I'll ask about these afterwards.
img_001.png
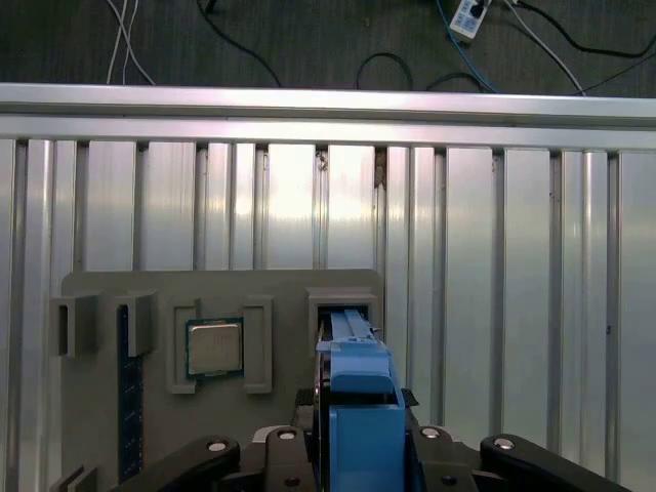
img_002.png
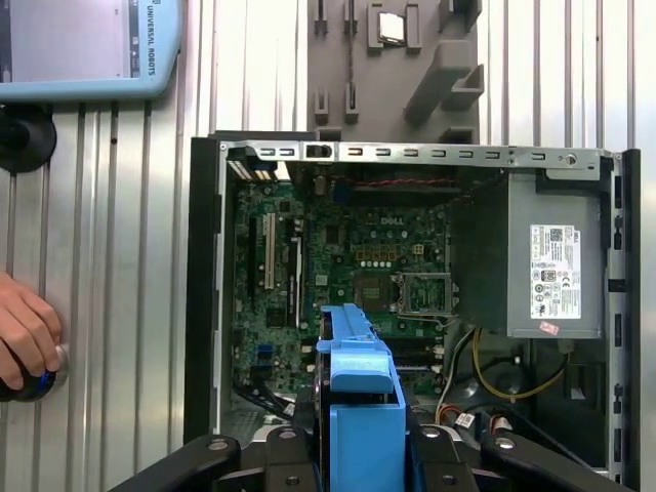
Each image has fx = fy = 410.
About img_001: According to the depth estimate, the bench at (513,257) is 27.6 cm from the camera.
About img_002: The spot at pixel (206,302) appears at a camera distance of 31.3 cm.
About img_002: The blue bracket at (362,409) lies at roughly 11.8 cm from the camera.
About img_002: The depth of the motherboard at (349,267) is 47.1 cm.
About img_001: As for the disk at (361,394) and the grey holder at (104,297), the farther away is the grey holder.
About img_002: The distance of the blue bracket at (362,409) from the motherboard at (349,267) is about 35.5 cm.
